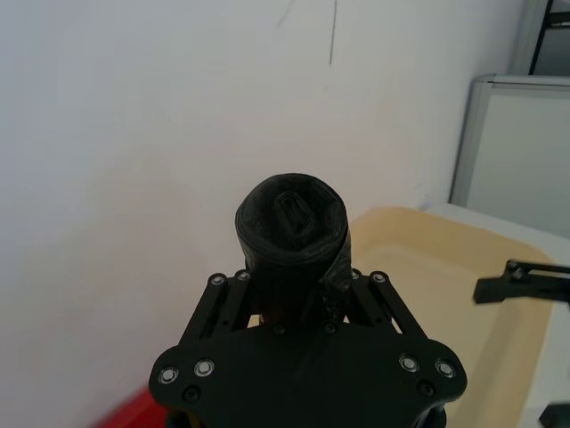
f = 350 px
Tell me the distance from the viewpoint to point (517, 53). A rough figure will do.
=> Approx. 77 cm.
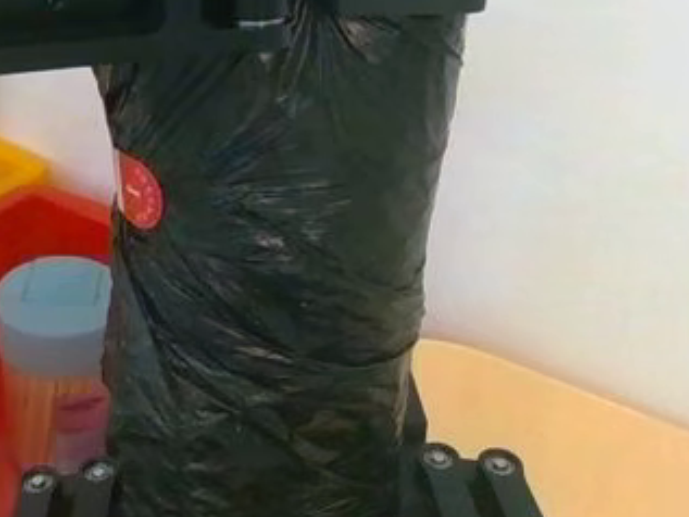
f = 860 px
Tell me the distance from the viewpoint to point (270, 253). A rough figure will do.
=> Approx. 11 cm.
